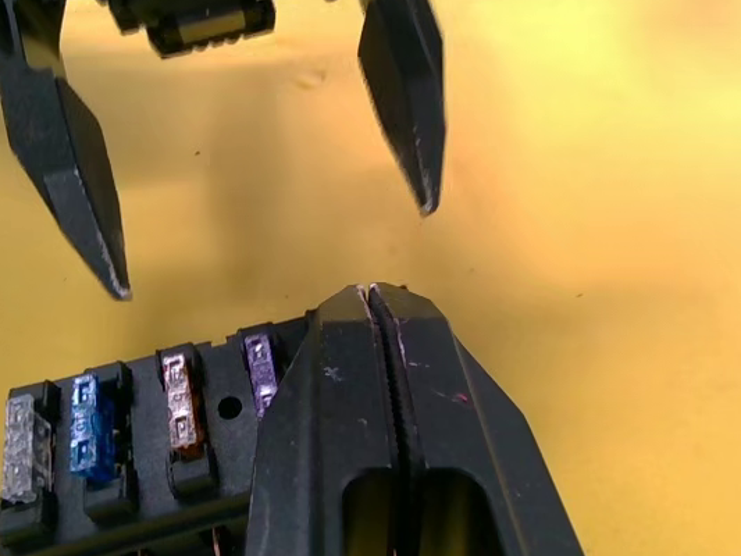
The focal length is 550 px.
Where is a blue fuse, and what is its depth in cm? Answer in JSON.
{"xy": [92, 451], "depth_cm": 9.8}
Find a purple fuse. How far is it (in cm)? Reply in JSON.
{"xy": [262, 371], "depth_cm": 10.8}
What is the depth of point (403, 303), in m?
0.086
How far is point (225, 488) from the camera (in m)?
0.100
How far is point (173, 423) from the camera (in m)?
0.103
